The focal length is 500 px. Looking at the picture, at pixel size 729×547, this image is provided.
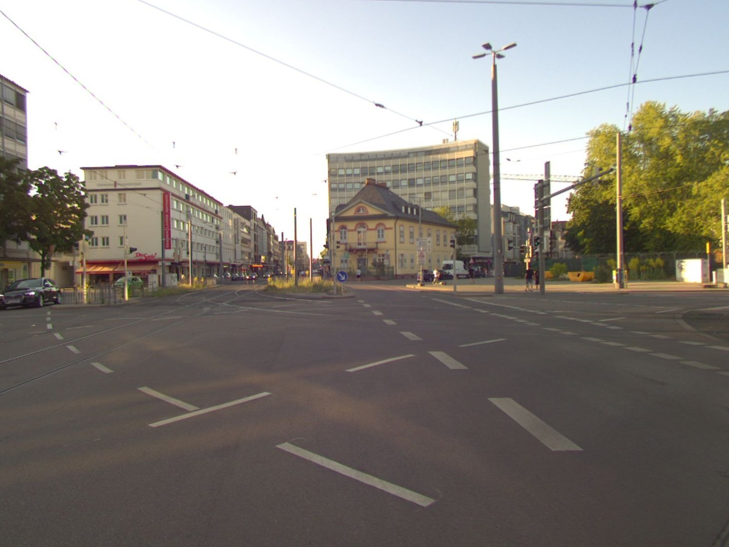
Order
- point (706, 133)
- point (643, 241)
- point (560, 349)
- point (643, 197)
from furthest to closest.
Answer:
point (643, 241) → point (643, 197) → point (706, 133) → point (560, 349)

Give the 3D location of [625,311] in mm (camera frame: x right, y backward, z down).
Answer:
(7912, -16182, 1109)

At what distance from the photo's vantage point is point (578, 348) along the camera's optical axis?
8.81 m

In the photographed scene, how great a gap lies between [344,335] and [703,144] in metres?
72.6

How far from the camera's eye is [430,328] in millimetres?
12406

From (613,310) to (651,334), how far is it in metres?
6.23

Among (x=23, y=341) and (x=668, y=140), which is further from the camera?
(x=668, y=140)

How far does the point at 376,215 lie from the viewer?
7228 centimetres

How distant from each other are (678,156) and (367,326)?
63.3m

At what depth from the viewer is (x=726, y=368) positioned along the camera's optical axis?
23.5 ft

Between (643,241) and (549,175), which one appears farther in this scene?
(643,241)

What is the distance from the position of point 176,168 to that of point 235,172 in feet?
7.69

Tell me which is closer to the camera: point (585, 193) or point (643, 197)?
point (643, 197)

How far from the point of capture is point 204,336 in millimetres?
10992

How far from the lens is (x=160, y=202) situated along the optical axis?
64716 millimetres

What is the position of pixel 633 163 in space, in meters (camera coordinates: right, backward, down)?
(34.32, -67.77, -13.90)

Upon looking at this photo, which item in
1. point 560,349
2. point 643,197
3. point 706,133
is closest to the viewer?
point 560,349

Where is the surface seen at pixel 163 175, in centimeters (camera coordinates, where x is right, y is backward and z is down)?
(-2811, -6657, -1331)

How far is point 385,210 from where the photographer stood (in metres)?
73.4

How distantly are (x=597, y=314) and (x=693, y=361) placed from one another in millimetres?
7779

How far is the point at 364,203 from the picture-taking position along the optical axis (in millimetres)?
72449

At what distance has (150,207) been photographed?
6381 centimetres

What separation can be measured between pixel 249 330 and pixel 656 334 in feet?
29.1
